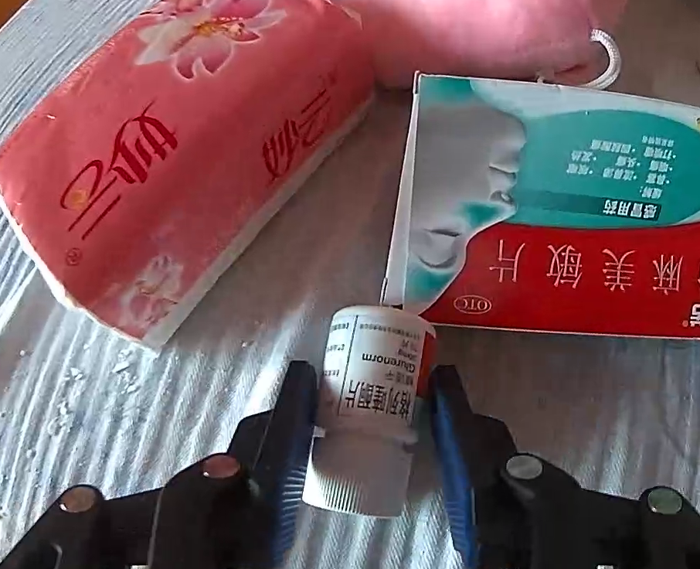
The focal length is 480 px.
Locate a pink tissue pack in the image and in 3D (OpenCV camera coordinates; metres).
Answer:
(184, 151), at (-0.043, -0.034, 0.114)

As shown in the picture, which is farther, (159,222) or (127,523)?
(159,222)

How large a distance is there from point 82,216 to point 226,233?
0.042 m

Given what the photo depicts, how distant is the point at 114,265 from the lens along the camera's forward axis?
10.8 cm

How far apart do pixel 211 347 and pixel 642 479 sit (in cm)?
13.6

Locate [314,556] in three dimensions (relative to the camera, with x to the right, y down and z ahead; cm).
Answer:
(-1.0, 7.5, 11.5)

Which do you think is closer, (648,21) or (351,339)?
(351,339)

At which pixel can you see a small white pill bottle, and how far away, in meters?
(368, 414), 0.109 meters

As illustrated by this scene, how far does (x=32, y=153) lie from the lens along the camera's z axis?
0.386 ft

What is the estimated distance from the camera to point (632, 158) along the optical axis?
11.2 cm

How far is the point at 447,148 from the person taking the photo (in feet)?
0.404

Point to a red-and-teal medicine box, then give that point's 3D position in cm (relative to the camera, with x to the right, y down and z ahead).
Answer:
[577,205], at (6.0, -2.0, 11.5)

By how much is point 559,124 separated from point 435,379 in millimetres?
77

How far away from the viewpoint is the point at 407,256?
124 millimetres

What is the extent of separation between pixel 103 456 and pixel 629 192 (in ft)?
0.579

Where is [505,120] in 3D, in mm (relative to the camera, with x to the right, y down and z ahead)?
(43, -45, 120)

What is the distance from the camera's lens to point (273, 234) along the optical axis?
0.510 ft

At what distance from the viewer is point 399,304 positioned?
124 mm

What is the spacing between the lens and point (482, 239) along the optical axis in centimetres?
12.0

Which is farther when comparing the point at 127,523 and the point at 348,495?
the point at 348,495
